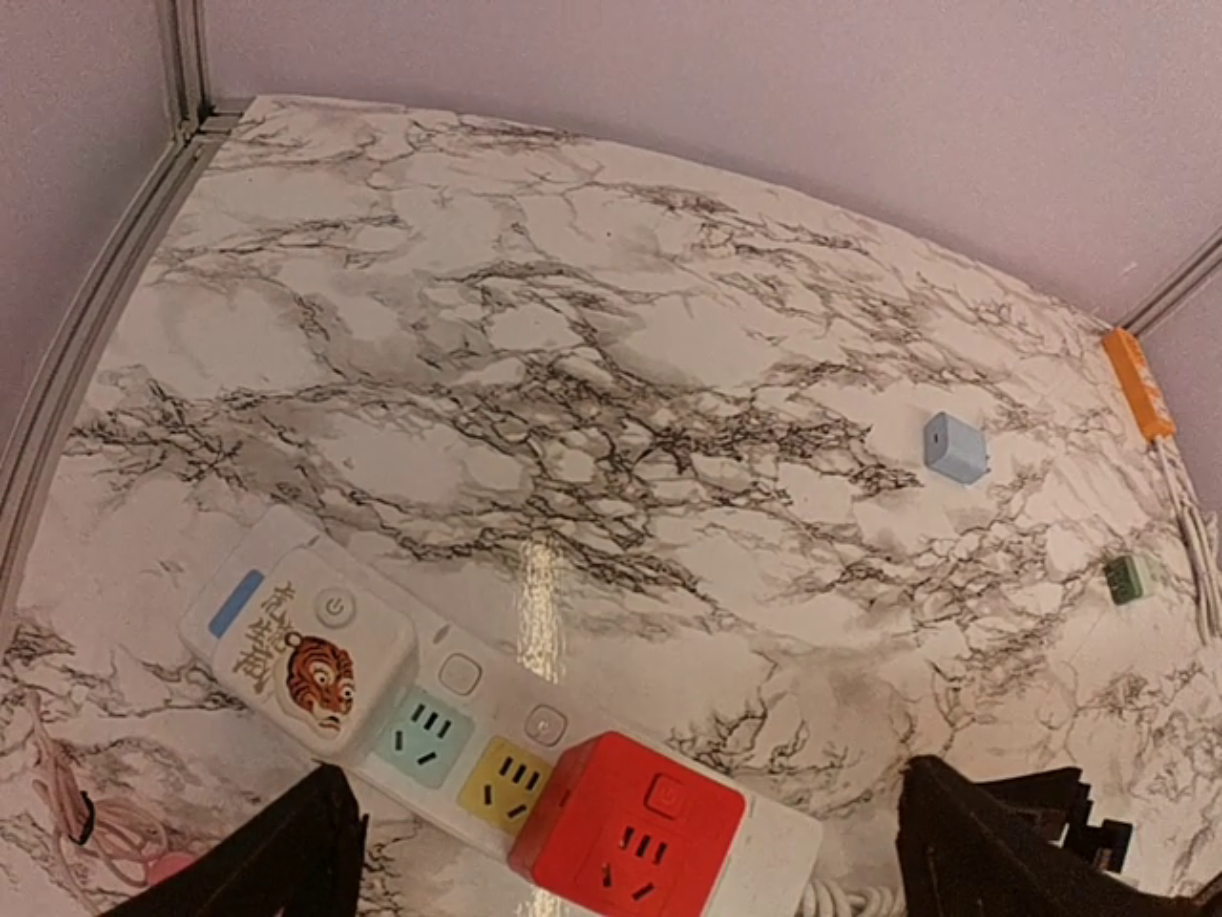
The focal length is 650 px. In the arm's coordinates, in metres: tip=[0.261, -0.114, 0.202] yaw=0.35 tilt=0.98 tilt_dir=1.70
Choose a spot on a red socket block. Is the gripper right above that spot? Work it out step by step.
Red socket block: at (625, 835)
Going straight down, the gripper lands at: (501, 804)
Error right in the picture ≈ 0.033 m
Error up in the picture ≈ -0.009 m
Picture right, in the arm's axes = (cos(yaw), sin(yaw)) = (cos(0.35), sin(0.35)) = (0.939, 0.343)
Picture up, in the arm's axes = (-sin(yaw), cos(yaw)) = (-0.343, 0.939)
Move = error right × picture right + error up × picture up = 0.033 × (0.939, 0.343) + (-0.009) × (-0.343, 0.939) = (0.034, 0.003) m
New position = tip + move = (0.261, -0.114) + (0.034, 0.003) = (0.295, -0.111) m
Length of the move = √(0.034² + 0.003²) = 0.034 m
Lined up (within 0.02 m)? 0.034 ≥ 0.02, so no
